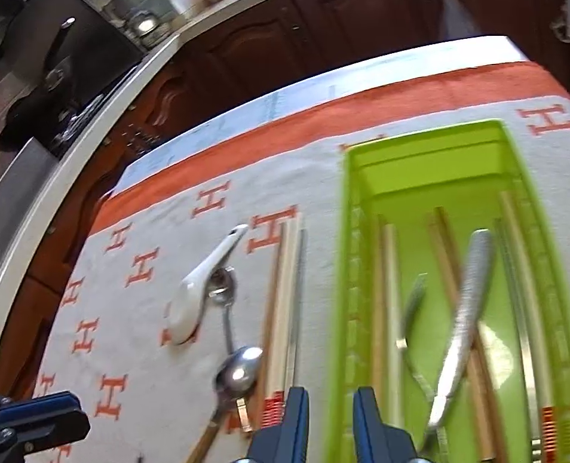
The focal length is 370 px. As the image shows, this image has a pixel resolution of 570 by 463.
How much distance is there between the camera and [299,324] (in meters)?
0.244

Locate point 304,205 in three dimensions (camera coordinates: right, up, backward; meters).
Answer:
(0.017, 0.023, -0.319)

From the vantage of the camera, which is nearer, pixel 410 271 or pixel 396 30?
pixel 410 271

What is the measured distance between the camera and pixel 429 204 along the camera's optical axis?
0.823 feet

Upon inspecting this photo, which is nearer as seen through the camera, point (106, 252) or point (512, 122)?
point (512, 122)

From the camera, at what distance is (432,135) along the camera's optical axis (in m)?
0.237

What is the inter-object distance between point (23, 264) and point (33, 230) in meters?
0.063

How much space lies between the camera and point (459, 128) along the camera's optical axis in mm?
227

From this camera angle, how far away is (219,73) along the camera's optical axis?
3.535 ft

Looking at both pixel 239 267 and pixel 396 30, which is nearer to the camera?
pixel 239 267

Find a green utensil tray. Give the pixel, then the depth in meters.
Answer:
(555, 322), 0.139 meters

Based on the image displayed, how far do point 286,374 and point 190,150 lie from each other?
0.410 m

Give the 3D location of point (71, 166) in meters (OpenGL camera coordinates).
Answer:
(-0.411, 0.142, -0.617)

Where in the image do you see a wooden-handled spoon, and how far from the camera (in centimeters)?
(198, 455), 21.1 centimeters

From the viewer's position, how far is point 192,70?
1.031m

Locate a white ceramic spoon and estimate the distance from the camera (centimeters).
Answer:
[202,285], 30.3 centimeters

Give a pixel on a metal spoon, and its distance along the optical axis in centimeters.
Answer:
[465, 322], 17.6 centimeters

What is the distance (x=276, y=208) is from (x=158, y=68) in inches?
30.24

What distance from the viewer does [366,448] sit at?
8.1 centimetres

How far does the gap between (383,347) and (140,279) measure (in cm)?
28.7

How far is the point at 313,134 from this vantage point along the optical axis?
0.386 m
